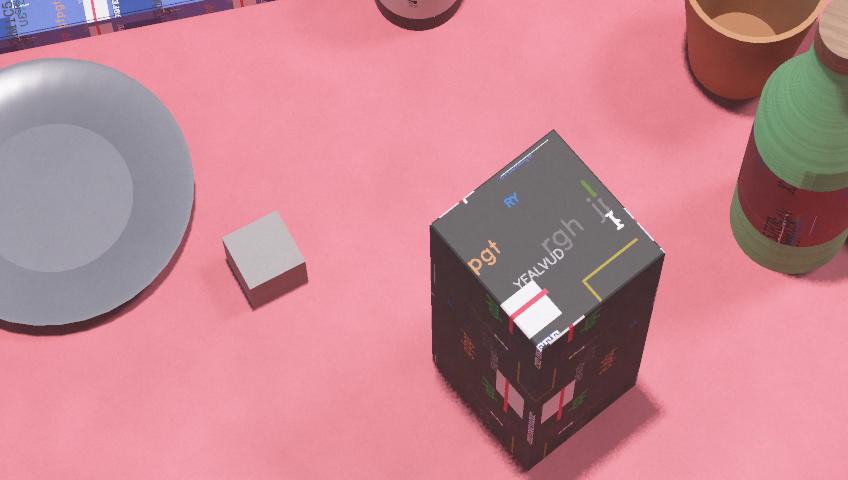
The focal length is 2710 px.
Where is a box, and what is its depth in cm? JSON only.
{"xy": [541, 298], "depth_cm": 113.5}
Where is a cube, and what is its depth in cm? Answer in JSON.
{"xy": [265, 259], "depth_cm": 131.7}
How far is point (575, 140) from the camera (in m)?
1.369
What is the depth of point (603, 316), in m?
1.157
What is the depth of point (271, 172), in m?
1.364
